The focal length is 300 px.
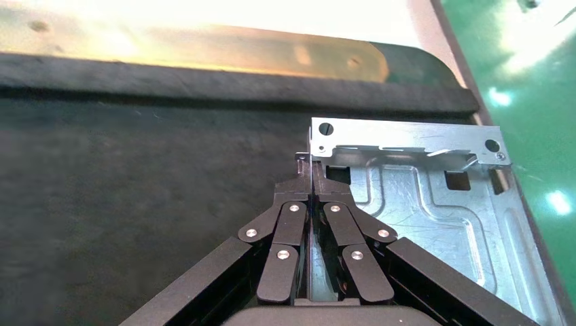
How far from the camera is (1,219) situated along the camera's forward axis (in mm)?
122

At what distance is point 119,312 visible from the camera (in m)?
0.119

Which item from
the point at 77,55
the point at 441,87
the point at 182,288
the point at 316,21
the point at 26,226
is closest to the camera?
the point at 182,288

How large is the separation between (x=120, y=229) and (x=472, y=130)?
189 millimetres

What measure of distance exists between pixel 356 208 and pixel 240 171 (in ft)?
0.235

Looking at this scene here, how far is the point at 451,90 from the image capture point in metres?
0.227

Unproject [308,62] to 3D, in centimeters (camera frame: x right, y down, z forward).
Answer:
(1.3, -7.3, 20.7)

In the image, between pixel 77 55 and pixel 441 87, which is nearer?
pixel 77 55

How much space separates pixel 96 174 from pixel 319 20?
0.232m

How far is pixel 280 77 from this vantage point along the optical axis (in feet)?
0.618

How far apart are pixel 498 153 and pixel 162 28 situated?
212 mm

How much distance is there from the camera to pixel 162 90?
163mm

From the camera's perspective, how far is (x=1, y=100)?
5.55 inches

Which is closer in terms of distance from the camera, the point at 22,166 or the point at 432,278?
the point at 432,278

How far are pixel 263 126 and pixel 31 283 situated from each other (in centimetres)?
12.7

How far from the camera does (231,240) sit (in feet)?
0.318

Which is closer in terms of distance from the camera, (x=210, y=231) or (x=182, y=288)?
(x=182, y=288)

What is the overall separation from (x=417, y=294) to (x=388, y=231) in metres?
0.022

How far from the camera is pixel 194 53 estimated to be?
7.17 inches

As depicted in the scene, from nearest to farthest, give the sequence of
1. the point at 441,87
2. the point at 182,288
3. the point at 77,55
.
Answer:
the point at 182,288
the point at 77,55
the point at 441,87

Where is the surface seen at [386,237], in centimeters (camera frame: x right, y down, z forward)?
(3.2, 2.4, 9.8)

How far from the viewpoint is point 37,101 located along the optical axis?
0.477 feet

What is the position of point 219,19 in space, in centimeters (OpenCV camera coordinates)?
(-6.0, -12.4, 24.9)
